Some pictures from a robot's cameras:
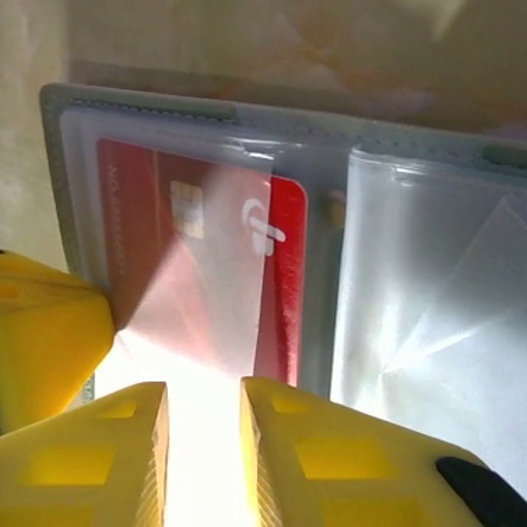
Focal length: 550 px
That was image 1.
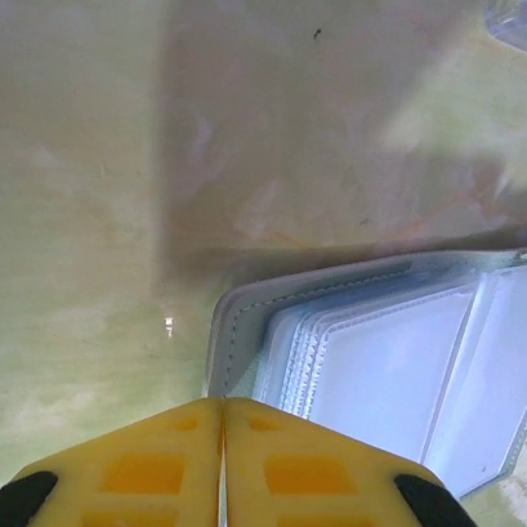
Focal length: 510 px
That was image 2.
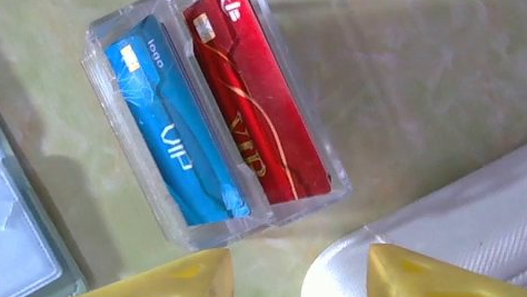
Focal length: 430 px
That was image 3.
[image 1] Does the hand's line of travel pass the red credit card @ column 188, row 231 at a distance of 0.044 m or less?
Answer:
Yes.
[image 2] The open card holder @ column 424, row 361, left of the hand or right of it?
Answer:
right
